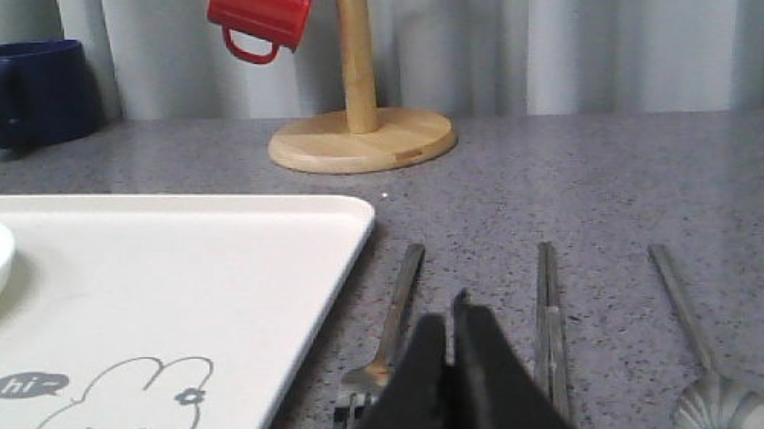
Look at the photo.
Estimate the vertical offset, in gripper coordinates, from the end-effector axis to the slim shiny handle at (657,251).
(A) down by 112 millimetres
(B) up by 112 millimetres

A

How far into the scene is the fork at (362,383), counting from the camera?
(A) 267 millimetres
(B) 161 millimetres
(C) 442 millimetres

A

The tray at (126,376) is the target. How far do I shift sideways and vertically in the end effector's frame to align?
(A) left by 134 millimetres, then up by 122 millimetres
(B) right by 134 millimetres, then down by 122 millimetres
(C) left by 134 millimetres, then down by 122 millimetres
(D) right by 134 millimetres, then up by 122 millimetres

C

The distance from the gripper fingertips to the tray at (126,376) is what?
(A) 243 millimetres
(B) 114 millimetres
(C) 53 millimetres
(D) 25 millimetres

A

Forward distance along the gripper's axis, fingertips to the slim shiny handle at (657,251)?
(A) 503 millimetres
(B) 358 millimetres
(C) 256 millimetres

C

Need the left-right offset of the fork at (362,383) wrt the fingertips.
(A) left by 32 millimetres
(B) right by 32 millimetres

A

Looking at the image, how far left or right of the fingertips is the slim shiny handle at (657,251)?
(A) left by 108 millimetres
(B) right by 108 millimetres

B

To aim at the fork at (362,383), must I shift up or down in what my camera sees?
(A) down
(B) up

A

